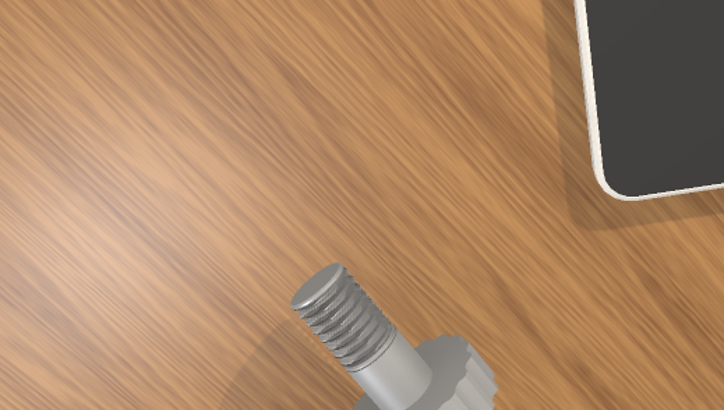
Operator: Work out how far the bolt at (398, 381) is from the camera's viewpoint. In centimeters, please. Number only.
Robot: 20.2
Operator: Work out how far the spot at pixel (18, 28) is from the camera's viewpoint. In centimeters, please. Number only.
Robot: 21.4
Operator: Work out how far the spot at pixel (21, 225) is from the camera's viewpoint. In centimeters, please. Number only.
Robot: 23.9
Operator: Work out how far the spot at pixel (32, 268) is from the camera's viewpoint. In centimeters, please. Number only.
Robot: 24.5
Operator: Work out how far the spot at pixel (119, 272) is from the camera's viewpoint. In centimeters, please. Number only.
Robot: 24.0
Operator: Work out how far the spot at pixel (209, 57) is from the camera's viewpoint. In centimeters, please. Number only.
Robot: 20.9
